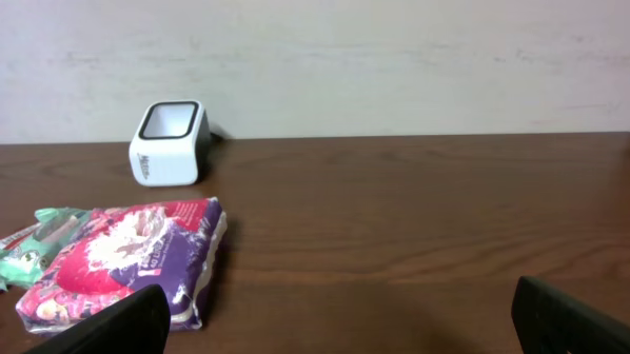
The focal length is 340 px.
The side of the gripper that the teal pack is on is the left.
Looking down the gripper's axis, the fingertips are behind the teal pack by 6.8 inches.
